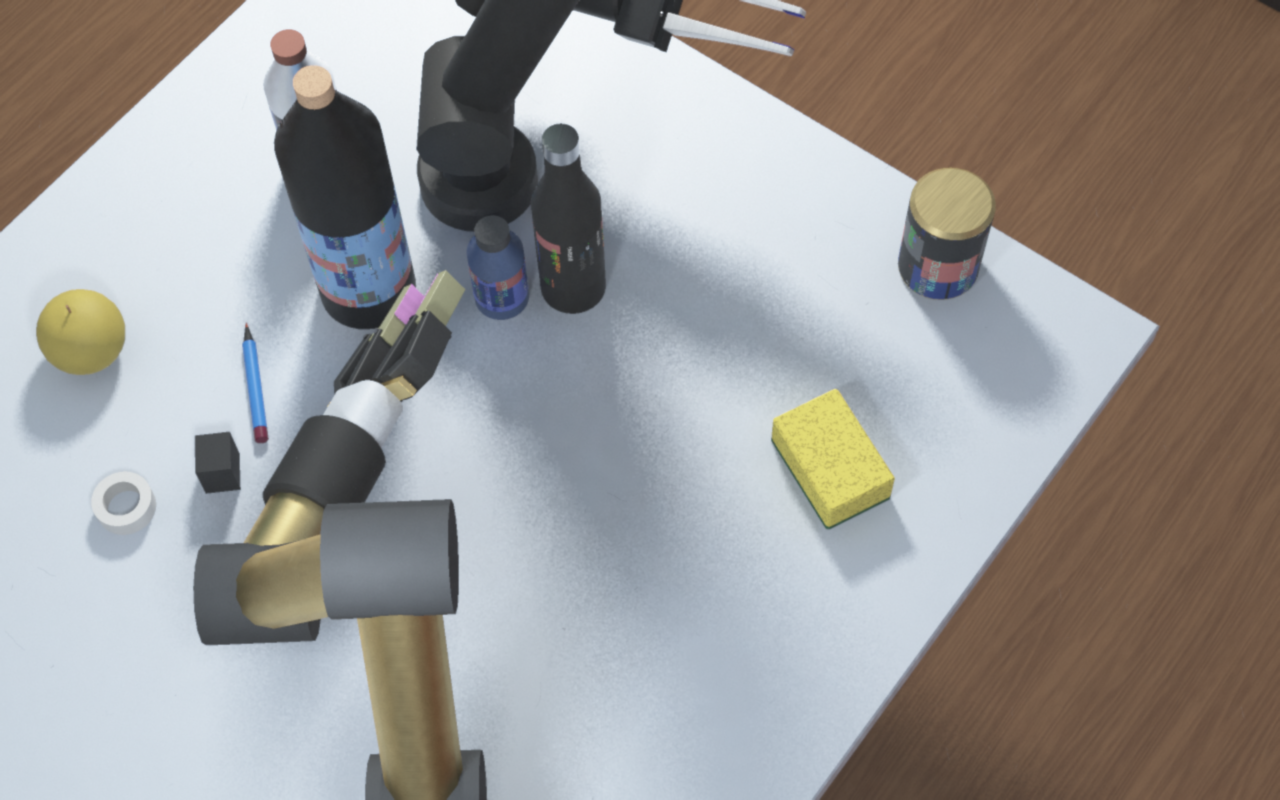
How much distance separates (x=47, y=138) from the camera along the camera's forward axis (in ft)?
8.69

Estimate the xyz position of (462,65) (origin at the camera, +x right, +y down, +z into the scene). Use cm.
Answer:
(-15.0, -28.2, 164.1)

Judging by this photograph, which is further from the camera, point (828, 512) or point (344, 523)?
point (828, 512)

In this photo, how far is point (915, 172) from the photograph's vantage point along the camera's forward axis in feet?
8.54

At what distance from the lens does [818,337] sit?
5.722ft

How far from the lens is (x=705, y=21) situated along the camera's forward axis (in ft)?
8.94

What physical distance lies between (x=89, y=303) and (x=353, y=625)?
37.0 centimetres

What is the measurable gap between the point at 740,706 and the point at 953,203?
0.47 metres

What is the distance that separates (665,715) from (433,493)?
28.2cm

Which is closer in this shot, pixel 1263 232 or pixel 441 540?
pixel 441 540

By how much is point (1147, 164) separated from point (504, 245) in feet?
4.06

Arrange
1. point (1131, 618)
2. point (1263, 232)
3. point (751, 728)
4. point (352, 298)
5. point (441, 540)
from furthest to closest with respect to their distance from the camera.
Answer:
1. point (1263, 232)
2. point (1131, 618)
3. point (352, 298)
4. point (751, 728)
5. point (441, 540)

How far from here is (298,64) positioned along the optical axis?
1.69 meters

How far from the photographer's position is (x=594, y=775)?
156.2cm

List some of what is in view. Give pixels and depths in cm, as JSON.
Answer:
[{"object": "marker", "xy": [254, 388], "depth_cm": 171.4}]

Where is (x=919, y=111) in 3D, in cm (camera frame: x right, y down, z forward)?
(38.1, -39.3, 264.8)

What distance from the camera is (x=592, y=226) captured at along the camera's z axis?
5.405 feet

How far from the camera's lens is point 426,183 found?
1784mm
